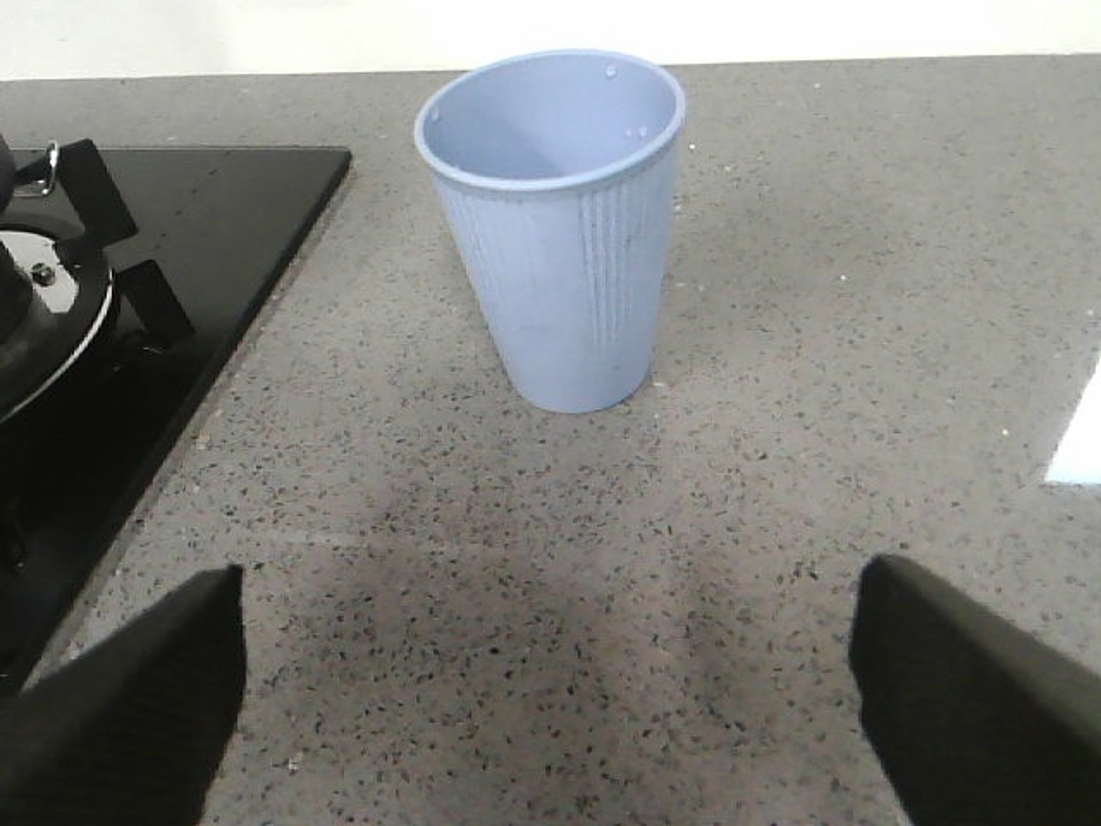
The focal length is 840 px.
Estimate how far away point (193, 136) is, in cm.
50.0
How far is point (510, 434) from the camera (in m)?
0.31
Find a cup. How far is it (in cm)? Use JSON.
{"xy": [559, 226], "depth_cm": 24.4}
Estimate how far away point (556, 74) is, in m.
0.29
